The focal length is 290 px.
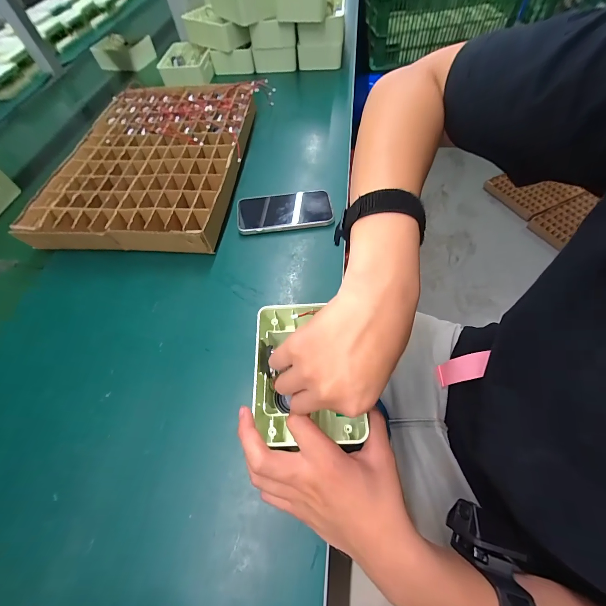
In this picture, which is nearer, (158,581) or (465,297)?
(158,581)

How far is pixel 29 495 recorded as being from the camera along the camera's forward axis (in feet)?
0.92

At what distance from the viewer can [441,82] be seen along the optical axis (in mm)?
251

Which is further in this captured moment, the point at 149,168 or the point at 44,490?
the point at 149,168

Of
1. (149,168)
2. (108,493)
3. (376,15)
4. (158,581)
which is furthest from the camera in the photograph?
(376,15)

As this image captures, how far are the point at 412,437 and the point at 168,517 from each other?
328 mm

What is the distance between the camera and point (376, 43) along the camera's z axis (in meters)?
1.38

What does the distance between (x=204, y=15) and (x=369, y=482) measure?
1014 millimetres

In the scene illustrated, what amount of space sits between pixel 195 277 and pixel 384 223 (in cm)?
28.3

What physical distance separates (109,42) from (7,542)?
1115 mm

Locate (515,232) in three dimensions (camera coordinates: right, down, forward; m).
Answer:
(0.985, -0.325, 1.344)

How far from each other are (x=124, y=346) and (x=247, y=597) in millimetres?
282

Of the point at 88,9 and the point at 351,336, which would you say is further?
the point at 88,9

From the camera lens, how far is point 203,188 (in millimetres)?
453

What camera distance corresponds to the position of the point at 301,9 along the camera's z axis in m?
0.59

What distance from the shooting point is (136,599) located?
23.9 cm

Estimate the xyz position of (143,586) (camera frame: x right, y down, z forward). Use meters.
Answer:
(-0.134, 0.238, 0.243)

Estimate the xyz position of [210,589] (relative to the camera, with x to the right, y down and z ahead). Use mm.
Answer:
(-77, 240, 243)

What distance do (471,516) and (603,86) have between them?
0.33 meters

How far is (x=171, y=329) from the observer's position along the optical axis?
0.36m

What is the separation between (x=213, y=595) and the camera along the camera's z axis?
9.49 inches

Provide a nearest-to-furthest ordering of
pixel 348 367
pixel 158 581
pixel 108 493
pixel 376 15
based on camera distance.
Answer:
1. pixel 348 367
2. pixel 158 581
3. pixel 108 493
4. pixel 376 15

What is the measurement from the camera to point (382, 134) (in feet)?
0.97
